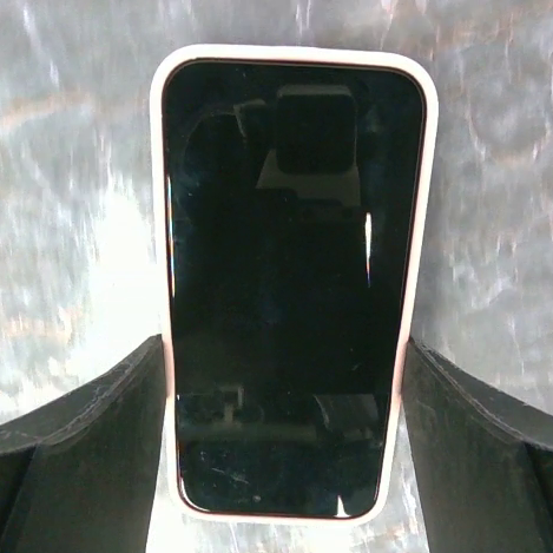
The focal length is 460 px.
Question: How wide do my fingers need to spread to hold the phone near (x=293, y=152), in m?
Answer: 0.074 m

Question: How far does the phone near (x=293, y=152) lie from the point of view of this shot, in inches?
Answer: 4.9 in

